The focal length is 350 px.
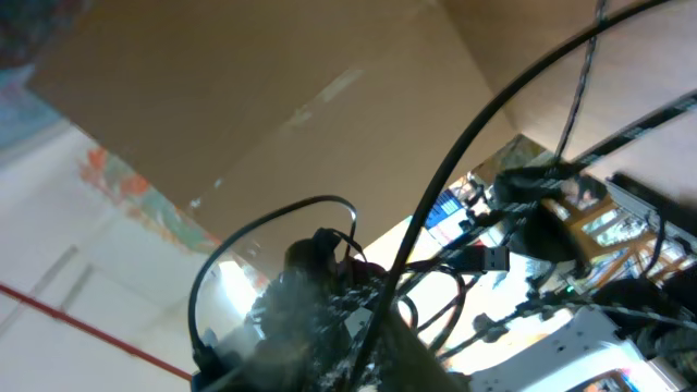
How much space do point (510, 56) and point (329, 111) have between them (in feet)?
1.23

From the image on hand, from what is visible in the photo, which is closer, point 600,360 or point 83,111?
point 600,360

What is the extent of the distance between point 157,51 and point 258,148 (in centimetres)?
27.0

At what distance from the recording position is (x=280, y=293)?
27.6 cm

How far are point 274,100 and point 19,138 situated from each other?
4.634 ft

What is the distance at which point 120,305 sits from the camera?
2.30m

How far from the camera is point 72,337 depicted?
6.617 ft

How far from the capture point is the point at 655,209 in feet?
1.58

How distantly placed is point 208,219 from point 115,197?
2.09 metres

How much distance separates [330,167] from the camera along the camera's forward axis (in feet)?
2.83

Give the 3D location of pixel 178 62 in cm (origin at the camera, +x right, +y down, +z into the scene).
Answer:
(-32.7, -25.9, 68.7)

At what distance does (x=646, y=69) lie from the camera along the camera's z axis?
34.7cm

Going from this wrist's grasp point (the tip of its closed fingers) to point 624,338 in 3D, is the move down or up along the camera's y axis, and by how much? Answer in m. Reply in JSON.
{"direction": "down", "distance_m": 0.131}

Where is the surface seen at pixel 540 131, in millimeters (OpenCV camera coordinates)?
(403, -131, 726)

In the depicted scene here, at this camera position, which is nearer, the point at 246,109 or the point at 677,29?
the point at 677,29

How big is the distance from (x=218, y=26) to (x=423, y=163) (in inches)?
21.79

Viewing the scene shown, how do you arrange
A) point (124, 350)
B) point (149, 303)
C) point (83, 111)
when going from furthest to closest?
point (149, 303)
point (124, 350)
point (83, 111)

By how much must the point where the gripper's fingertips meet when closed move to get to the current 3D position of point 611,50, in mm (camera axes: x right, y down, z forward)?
(283, -188, 277)

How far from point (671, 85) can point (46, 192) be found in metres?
2.99

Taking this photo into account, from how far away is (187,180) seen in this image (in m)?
0.82

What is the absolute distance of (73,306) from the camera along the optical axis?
2.09 metres

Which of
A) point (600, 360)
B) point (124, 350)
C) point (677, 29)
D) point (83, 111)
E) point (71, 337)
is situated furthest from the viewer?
point (124, 350)

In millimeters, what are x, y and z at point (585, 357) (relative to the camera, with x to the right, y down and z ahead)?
(289, 196, 421)

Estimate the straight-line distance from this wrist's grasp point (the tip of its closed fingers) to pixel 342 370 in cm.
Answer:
16.7

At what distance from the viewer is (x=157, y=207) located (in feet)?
8.54

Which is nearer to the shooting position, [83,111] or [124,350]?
[83,111]

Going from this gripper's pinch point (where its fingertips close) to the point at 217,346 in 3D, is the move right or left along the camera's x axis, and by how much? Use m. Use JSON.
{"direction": "left", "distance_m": 0.104}
